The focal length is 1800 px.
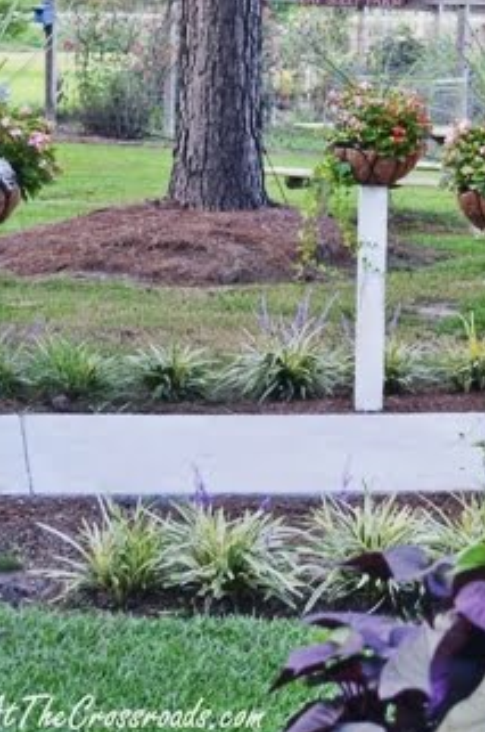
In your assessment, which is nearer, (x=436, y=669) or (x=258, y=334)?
(x=436, y=669)

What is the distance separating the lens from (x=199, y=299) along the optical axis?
8.92 meters

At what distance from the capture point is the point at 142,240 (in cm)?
1006

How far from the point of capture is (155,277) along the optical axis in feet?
31.4

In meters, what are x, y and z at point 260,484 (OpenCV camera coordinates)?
(0.06, 0.36, 5.44)

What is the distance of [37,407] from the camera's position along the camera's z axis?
267 inches

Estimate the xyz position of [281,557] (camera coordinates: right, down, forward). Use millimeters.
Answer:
(102, 500, 4730)

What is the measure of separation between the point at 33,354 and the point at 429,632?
223 inches

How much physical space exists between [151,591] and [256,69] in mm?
6309

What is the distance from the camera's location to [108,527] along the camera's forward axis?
15.7 feet

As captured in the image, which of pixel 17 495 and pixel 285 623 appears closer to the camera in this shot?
pixel 285 623

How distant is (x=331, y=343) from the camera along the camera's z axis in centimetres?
776

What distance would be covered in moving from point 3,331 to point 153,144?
310 inches

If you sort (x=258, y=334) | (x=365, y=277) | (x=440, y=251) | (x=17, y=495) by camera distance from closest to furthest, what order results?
(x=17, y=495) → (x=365, y=277) → (x=258, y=334) → (x=440, y=251)

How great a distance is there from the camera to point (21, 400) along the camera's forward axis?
6848mm

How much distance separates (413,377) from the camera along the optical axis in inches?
281

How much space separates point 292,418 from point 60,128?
9.71 metres

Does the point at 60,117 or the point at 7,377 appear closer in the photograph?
the point at 7,377

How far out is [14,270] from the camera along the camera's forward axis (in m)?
9.90

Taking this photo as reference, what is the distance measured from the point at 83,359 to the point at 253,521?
2310 millimetres

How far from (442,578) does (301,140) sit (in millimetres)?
12864

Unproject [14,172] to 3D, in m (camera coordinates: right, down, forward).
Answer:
(-0.65, -0.55, 5.15)

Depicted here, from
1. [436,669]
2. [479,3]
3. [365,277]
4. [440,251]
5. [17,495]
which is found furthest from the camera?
[479,3]
